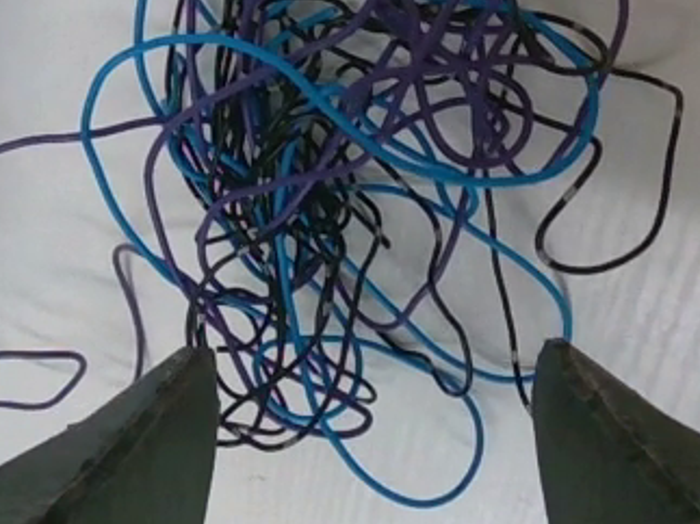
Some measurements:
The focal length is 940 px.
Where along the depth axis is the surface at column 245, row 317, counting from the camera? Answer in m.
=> 0.249
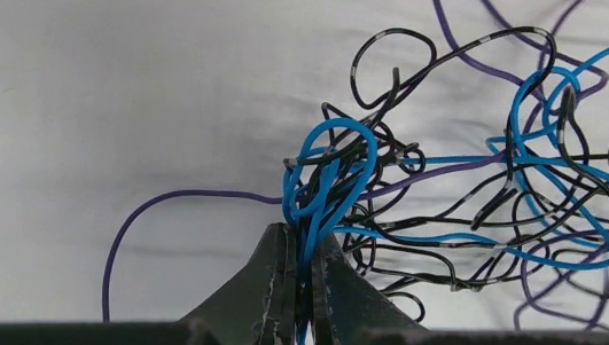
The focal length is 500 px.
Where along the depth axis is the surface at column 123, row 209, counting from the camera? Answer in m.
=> 0.164
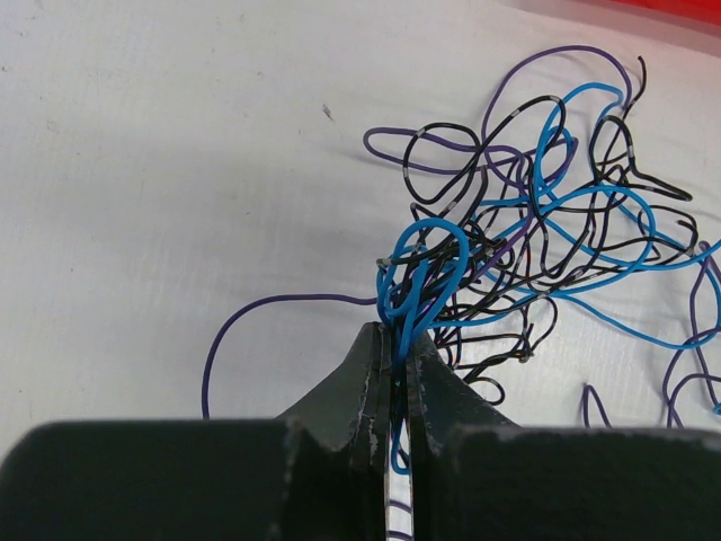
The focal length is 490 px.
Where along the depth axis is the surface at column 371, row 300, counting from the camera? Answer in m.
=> 0.207
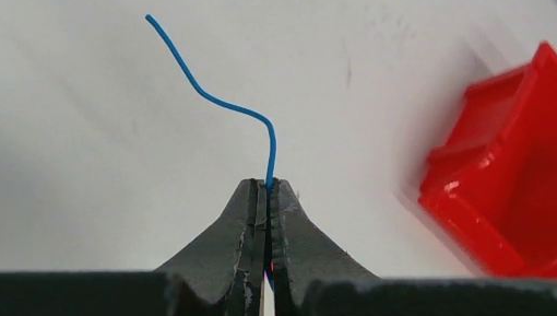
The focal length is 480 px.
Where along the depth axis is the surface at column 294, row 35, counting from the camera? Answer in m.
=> 0.397
